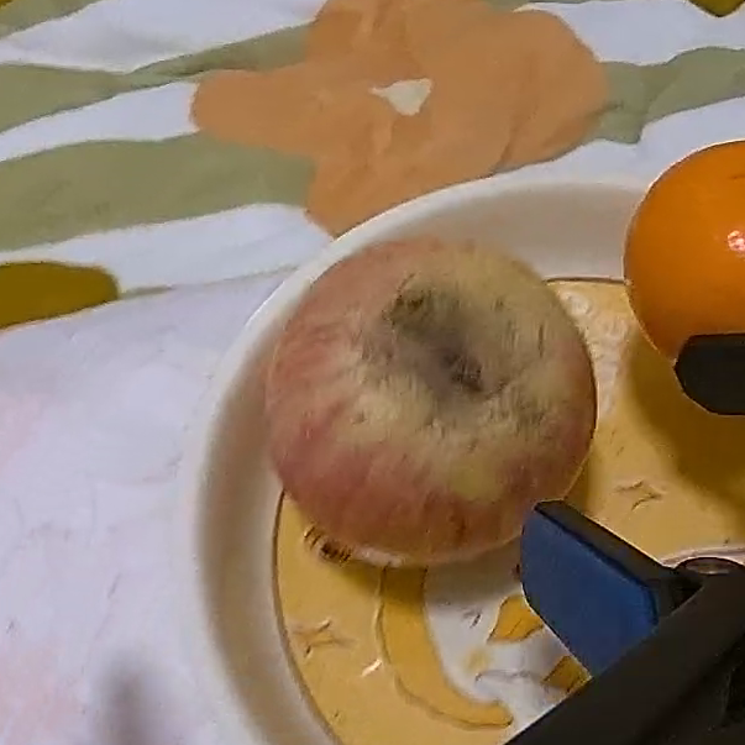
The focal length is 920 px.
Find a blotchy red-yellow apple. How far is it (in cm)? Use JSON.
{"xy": [430, 402], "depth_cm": 17.2}
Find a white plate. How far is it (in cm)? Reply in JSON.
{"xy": [460, 204], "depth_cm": 24.7}
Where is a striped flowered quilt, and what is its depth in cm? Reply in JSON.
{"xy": [138, 94], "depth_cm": 64.0}
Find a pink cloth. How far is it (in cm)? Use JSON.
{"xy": [15, 439], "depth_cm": 25.9}
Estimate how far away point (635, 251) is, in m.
0.198
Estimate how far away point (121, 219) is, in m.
0.567
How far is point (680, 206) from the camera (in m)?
0.187
